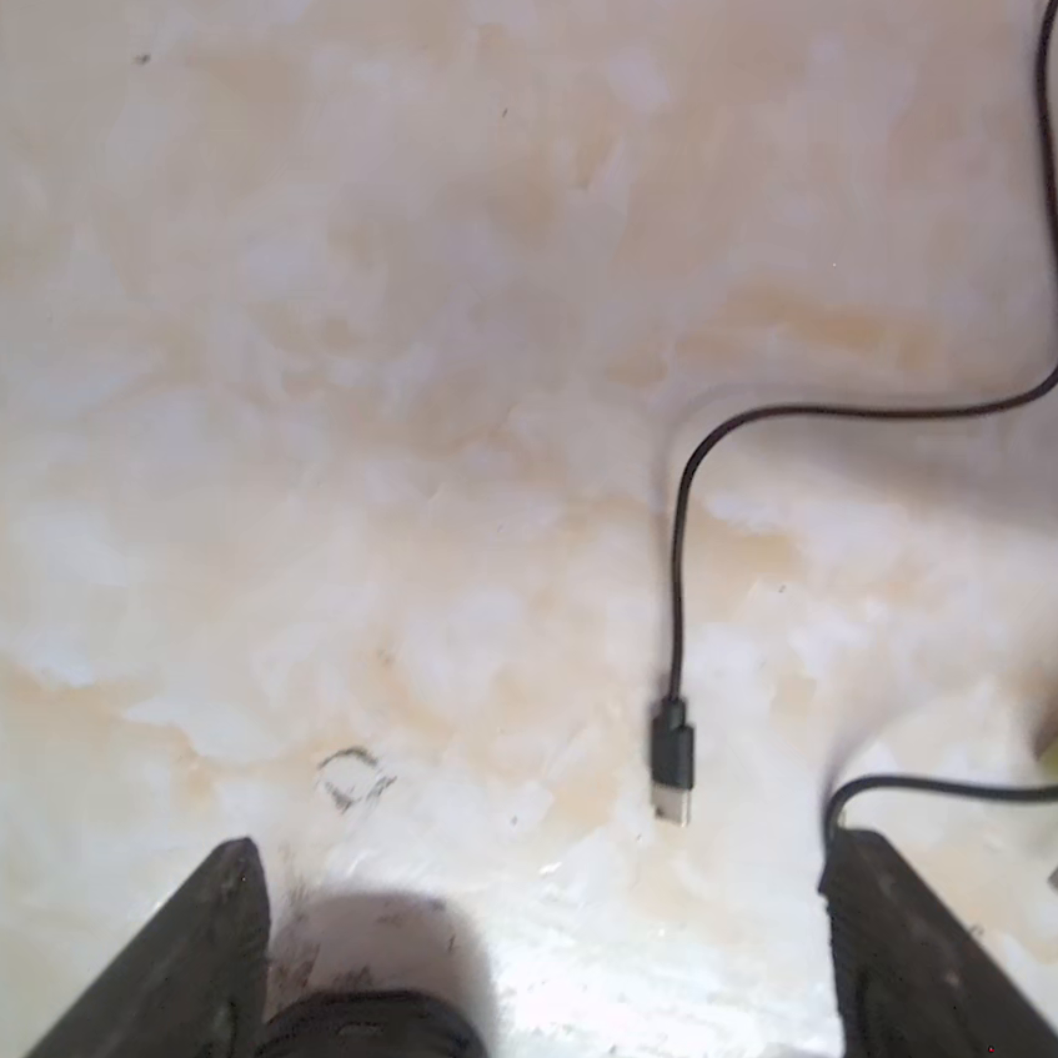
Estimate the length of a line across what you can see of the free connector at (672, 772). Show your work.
Actual size ≈ 2.6 cm
Edges: (672, 697), (672, 822)
Apparent size = 822 - 697 = 125 px
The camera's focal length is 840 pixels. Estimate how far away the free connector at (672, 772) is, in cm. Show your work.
Distance from the camera = focal length × actual size / apparent size = 840 × 2.6 / 125 = 17.5 cm
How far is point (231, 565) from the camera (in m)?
0.176
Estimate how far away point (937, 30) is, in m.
0.195
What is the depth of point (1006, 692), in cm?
19.0
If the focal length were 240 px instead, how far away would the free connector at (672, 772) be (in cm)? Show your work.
Distance from the camera = focal length × actual size / apparent size = 240 × 2.6 / 125 = 5.0 cm
